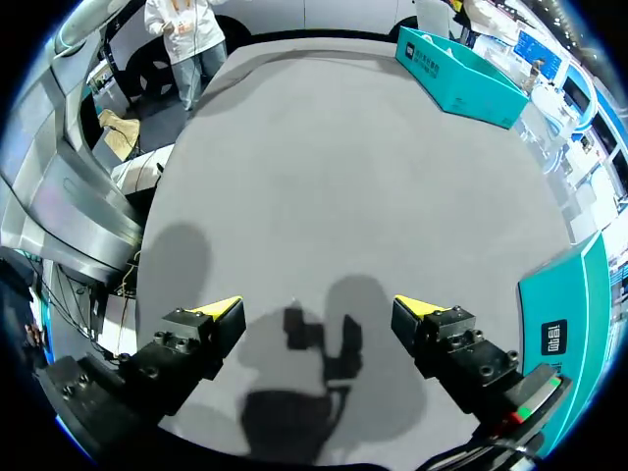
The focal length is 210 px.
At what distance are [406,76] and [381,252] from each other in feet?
1.810

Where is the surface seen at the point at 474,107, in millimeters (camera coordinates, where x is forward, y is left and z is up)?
(348, -392, 298)

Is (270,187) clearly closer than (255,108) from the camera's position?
Yes

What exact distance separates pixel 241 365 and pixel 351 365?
12.6 centimetres

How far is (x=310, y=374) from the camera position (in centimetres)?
18.8

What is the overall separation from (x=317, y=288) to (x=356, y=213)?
0.359 feet

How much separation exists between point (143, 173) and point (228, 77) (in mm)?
515

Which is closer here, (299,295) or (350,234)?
(299,295)

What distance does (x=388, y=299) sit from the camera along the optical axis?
0.222 metres

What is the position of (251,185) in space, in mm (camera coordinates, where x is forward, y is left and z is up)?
(291, 98, 59)

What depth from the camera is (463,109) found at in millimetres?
362

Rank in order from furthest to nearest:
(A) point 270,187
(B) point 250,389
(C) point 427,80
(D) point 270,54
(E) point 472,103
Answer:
(D) point 270,54 > (C) point 427,80 > (E) point 472,103 > (A) point 270,187 > (B) point 250,389

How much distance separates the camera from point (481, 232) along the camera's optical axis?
0.831ft

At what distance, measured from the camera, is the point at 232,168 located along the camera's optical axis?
307 millimetres

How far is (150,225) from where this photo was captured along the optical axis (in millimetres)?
267

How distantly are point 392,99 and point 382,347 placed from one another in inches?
18.73

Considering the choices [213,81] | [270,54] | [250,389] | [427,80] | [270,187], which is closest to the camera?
[250,389]

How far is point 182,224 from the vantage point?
10.52 inches

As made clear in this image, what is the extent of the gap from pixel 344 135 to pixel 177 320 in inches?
13.60

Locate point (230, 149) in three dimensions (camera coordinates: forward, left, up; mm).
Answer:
(326, 155, 134)

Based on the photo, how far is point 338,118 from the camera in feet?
1.158

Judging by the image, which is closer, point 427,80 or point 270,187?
point 270,187

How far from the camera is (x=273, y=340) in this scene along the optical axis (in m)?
0.205
